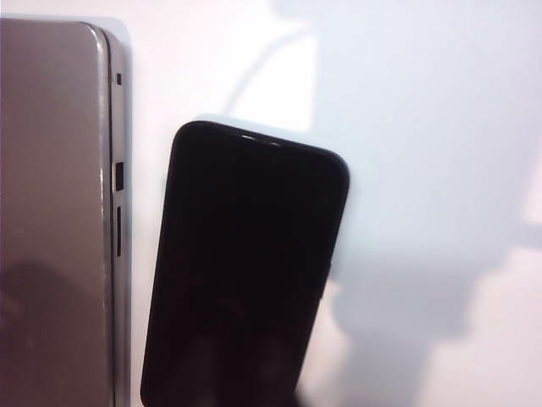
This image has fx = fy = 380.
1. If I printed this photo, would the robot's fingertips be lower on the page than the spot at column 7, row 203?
Yes.
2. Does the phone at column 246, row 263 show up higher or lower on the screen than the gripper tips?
Higher.
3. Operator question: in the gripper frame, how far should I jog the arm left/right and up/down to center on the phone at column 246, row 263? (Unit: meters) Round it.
0.01 m left / 0.04 m down.
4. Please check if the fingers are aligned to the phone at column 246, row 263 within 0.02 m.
No.
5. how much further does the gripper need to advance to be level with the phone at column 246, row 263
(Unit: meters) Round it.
0.08 m.
